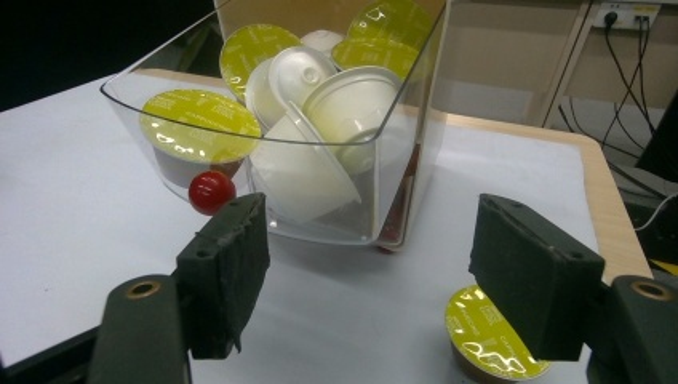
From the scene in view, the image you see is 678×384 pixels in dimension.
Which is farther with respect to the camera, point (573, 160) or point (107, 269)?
point (573, 160)

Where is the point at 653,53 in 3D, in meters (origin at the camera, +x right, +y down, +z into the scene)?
(1.093, -0.480, 1.201)

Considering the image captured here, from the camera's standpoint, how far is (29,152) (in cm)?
38.7

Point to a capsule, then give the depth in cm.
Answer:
(490,336), 17.1 cm

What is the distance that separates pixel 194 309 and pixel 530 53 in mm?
1635

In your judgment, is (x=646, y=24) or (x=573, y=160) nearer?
(x=573, y=160)

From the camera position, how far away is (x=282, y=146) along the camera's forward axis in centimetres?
11.4

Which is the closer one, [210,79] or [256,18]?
[210,79]

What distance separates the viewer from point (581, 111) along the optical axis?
1535mm

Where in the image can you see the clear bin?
[384, 212]

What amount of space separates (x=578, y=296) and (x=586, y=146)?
0.458 metres

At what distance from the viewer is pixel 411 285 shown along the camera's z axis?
0.792 ft

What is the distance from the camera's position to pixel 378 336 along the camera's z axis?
0.693 feet

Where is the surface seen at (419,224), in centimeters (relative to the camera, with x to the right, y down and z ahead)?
(6.8, 2.8, 29.1)

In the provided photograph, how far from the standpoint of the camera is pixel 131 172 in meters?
0.355

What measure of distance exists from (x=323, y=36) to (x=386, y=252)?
0.520 ft

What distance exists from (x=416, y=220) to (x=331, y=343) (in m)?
0.131

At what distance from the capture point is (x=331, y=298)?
0.233m

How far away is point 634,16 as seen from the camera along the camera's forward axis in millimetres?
1170

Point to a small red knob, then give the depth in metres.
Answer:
[211,192], 0.128 metres
